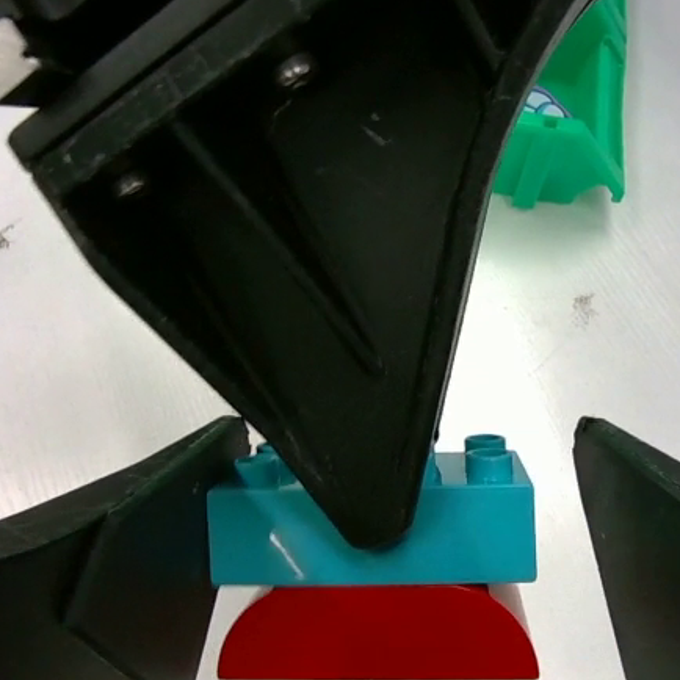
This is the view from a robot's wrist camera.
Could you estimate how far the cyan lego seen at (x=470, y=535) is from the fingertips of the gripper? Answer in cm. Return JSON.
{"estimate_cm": 3.9}
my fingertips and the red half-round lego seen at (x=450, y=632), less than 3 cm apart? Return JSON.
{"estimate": false}
